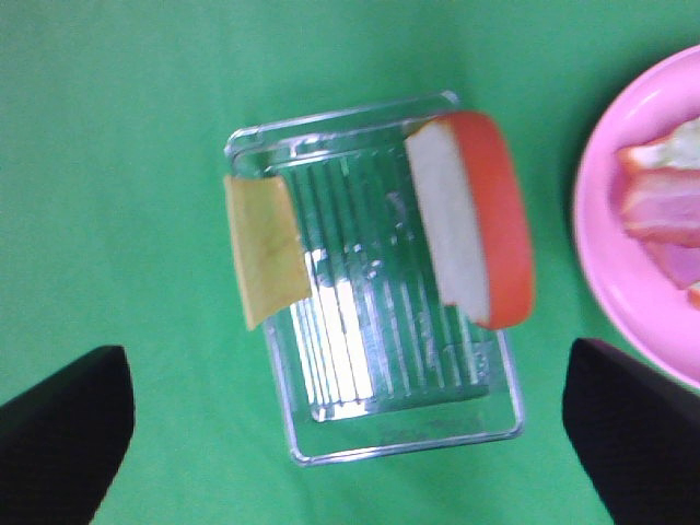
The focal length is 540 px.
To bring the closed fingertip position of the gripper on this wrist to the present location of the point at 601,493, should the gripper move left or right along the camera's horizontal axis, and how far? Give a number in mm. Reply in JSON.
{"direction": "right", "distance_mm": 50}

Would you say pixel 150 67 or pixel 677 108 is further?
pixel 150 67

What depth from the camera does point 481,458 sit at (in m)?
0.352

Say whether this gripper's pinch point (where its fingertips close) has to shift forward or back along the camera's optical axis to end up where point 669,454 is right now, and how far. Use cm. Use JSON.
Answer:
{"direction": "back", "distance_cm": 3.3}

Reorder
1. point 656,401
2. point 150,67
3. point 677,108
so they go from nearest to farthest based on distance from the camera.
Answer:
point 656,401 < point 677,108 < point 150,67

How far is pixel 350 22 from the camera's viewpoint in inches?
13.91

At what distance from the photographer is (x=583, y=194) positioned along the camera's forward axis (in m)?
0.319

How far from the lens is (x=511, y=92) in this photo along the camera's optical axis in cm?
34.7

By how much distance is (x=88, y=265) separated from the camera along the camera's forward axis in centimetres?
36.5

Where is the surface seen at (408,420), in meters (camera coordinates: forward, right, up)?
(0.354, 0.040, -0.119)

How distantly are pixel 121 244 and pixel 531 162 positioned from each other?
274 millimetres

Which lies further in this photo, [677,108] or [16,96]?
[16,96]

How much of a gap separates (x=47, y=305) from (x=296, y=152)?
0.647ft

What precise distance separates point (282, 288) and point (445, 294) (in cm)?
9.9

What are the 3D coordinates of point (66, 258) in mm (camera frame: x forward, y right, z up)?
(365, -189, -14)

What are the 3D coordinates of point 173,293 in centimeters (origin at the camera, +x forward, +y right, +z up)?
(36.2, -11.7, -3.7)

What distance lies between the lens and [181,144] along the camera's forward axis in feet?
1.182

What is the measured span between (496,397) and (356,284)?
0.116 meters

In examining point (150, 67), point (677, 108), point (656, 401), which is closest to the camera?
point (656, 401)

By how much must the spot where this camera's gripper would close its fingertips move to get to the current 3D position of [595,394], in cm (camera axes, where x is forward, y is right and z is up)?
(-1.2, 4.9, 0.1)

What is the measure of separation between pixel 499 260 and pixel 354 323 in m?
0.157

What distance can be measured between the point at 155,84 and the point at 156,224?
9.3 cm

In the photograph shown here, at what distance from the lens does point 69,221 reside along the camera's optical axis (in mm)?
365

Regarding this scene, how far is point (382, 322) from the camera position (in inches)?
13.88

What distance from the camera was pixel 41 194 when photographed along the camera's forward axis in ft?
1.201

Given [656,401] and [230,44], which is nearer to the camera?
[656,401]

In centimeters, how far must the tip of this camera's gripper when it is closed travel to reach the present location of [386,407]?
24.8
